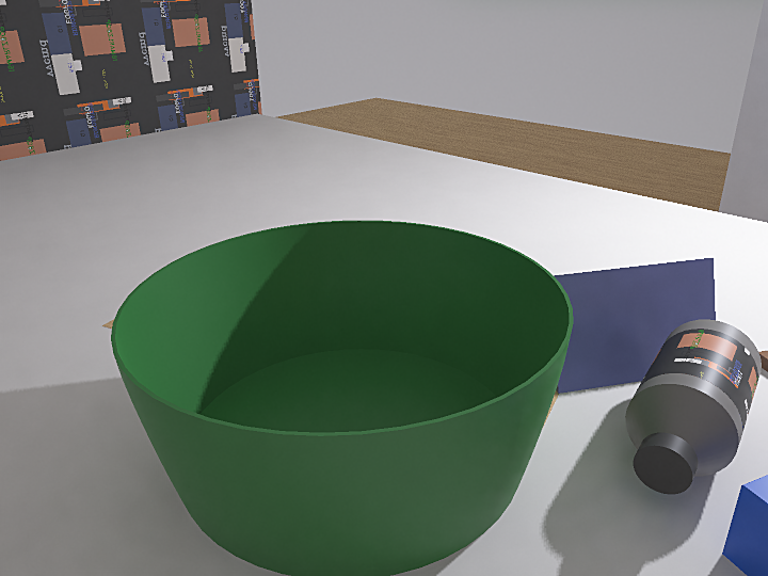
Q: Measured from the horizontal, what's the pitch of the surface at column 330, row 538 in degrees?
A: 78°.
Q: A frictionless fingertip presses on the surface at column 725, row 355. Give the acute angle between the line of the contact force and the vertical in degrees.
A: 21°.
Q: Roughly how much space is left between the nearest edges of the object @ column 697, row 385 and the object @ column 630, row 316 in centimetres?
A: 1.3 centimeters.
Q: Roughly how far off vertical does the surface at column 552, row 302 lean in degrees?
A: 6°.
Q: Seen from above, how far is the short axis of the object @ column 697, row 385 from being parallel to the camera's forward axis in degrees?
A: 56°.
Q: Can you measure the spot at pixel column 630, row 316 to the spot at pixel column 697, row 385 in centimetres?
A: 11.0 centimeters.
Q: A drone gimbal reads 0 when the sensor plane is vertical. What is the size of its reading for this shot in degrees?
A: 26°.
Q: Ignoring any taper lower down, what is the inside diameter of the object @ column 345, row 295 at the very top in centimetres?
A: 24.8 centimeters.
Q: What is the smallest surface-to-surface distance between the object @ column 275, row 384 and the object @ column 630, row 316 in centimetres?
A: 3.3 centimeters.
